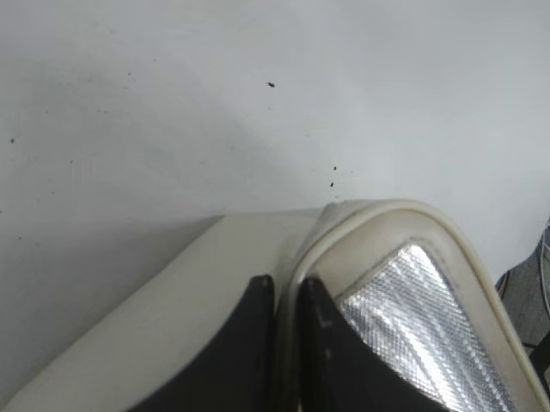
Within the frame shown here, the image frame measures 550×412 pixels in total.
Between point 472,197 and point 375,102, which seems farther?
point 472,197

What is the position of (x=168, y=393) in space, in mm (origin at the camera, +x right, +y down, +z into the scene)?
(-16, 31, 65)

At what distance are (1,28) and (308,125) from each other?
17.5 centimetres

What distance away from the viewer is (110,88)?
229 millimetres

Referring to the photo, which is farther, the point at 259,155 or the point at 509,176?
the point at 509,176

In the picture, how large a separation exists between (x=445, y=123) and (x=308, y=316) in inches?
11.03

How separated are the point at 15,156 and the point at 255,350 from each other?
0.184m

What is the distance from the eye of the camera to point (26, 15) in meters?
0.214

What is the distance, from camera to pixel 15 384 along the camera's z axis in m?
0.203

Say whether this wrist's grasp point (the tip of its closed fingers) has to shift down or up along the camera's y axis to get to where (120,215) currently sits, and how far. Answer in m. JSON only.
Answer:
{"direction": "up", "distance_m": 0.023}

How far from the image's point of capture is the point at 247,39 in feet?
0.869

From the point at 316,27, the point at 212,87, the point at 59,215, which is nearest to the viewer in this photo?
the point at 59,215

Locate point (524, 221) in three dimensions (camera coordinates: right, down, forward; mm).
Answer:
(212, 25, 363)

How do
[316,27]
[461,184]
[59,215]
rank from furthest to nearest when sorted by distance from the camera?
[461,184] > [316,27] > [59,215]

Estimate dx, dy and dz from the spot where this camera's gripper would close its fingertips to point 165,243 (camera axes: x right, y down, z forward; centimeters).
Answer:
(-6.4, -0.7, 11.6)

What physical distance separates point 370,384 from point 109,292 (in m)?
0.186

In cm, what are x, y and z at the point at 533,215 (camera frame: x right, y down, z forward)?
(22.2, 2.1, 36.8)

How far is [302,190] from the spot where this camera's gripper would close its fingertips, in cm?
15.9

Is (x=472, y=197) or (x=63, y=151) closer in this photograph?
(x=63, y=151)

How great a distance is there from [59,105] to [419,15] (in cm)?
26.2

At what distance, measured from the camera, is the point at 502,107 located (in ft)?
1.177

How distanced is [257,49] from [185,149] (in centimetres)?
8.1

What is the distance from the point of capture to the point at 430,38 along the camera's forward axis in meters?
0.330

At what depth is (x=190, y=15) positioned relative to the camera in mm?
250

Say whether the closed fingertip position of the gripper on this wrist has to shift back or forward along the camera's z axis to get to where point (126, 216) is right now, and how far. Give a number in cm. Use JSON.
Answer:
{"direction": "forward", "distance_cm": 10.9}

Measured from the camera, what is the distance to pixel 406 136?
31.4 cm

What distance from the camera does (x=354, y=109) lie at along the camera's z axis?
0.296 meters
